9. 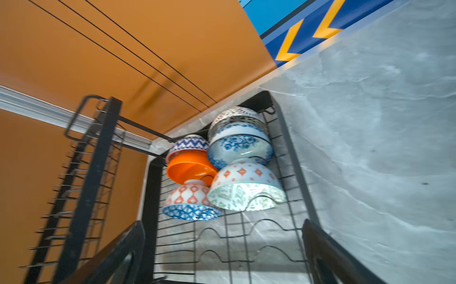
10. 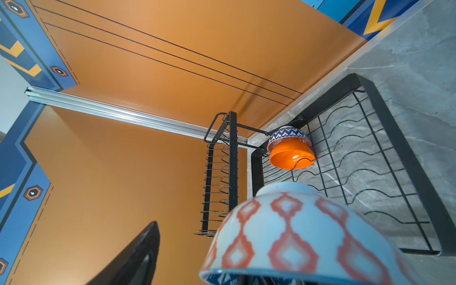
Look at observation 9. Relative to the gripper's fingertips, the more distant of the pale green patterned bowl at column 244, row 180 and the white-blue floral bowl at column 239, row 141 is the white-blue floral bowl.
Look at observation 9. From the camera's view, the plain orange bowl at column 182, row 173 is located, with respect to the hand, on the left.
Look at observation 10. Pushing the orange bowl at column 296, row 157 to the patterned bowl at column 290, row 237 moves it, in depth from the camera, closer
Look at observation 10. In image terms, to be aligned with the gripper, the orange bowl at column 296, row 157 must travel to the left.
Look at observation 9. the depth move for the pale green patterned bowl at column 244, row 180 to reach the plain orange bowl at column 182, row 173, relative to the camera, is farther
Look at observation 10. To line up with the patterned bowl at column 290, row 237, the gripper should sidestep right.
